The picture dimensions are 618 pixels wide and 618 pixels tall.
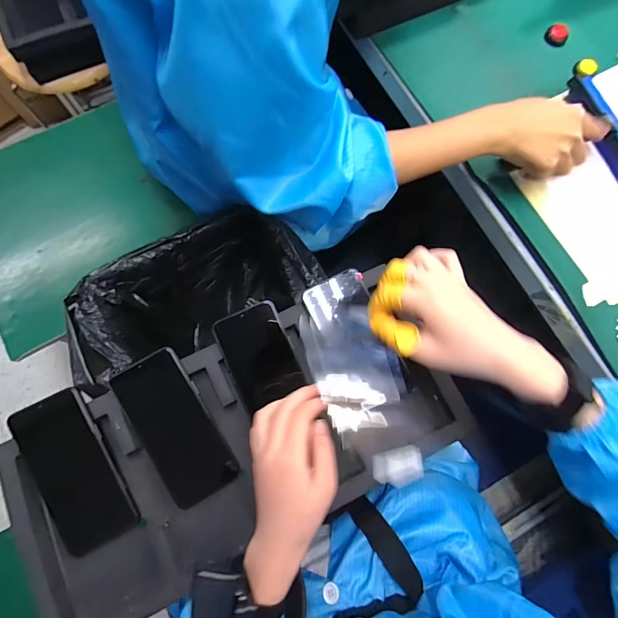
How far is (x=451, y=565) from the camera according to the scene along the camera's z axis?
0.416 m

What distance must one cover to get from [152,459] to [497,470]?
1.013 metres

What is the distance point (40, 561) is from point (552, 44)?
0.945 m

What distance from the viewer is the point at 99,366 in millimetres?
512

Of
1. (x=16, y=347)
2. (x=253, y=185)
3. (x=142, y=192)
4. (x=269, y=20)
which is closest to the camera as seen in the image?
(x=269, y=20)

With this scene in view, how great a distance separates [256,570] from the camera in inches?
11.81

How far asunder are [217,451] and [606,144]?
638 millimetres

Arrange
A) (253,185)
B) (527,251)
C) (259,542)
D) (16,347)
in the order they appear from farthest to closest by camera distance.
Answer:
1. (16,347)
2. (527,251)
3. (253,185)
4. (259,542)

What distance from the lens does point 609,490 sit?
0.849 ft

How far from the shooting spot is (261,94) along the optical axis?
0.265 m

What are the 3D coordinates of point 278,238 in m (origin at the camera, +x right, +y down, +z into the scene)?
(-0.047, -0.109, 0.562)

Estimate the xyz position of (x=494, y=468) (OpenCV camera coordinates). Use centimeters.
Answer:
(53.9, 46.3, 105.7)

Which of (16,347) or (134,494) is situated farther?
(16,347)

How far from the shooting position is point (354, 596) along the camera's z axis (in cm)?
40.6

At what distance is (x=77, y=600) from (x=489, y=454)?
1.044 meters

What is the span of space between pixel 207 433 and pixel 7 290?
502 millimetres

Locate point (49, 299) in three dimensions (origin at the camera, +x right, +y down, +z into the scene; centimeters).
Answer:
(-45.3, -1.6, 63.5)

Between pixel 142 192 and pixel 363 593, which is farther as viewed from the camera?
pixel 142 192

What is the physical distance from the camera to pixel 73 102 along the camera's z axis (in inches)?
42.99

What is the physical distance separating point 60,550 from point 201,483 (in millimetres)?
153

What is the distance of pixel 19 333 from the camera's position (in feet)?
1.997

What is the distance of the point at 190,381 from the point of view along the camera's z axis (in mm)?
411

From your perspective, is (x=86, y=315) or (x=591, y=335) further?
(x=86, y=315)
